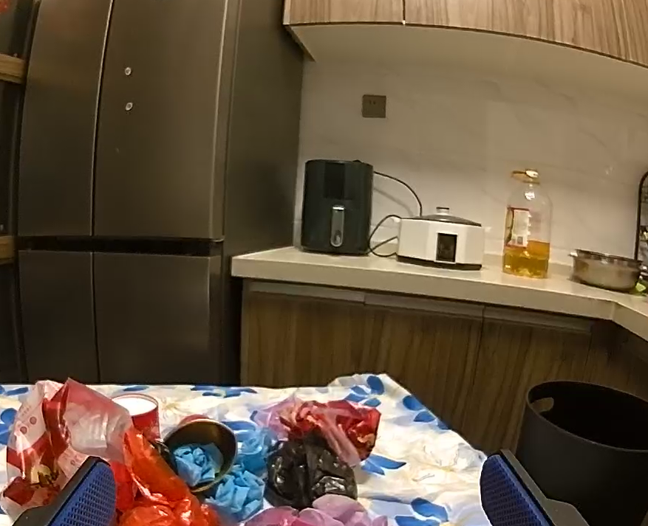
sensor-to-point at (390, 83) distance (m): 1.586
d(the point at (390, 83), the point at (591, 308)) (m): 1.066
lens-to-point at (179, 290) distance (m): 1.053
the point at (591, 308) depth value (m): 0.963
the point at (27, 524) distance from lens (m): 0.067
